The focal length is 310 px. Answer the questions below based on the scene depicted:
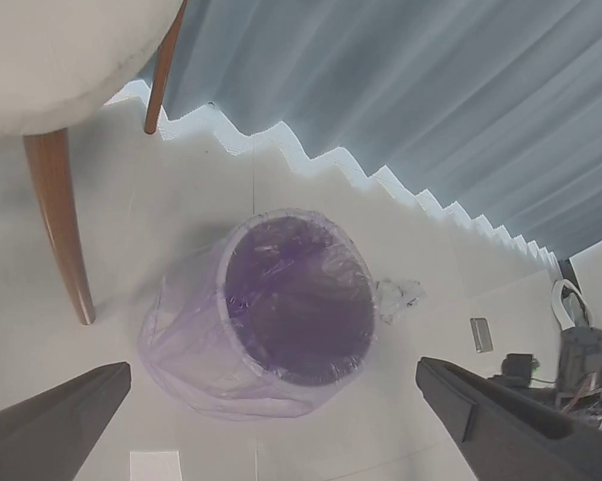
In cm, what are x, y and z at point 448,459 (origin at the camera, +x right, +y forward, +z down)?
(38.8, 67.1, 56.7)

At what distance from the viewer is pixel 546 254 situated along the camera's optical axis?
1725 mm

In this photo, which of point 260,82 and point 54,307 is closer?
point 54,307

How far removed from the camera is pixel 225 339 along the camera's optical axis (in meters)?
0.311

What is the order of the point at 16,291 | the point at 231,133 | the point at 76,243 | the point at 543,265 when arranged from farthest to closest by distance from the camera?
the point at 543,265
the point at 231,133
the point at 16,291
the point at 76,243

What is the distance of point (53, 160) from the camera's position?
0.169 m

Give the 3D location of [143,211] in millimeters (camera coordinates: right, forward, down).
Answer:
(-323, 578, -56)

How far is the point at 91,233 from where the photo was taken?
0.503 metres

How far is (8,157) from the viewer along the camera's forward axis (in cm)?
45.6

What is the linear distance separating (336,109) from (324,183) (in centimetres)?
23.7

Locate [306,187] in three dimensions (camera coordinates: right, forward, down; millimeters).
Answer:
(16, 849, -147)

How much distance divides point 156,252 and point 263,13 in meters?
0.535

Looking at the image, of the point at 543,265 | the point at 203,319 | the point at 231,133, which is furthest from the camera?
the point at 543,265

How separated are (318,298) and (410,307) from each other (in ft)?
1.211

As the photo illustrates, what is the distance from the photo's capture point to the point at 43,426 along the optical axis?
4.9cm

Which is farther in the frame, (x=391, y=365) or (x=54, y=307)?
(x=391, y=365)

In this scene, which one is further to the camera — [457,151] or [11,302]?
[457,151]

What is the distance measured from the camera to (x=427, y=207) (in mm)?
1146

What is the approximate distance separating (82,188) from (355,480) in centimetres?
81.8

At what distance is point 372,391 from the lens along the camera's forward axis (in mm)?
658

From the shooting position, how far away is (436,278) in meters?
0.965

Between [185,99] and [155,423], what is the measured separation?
25.98 inches

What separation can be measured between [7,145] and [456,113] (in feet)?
3.813
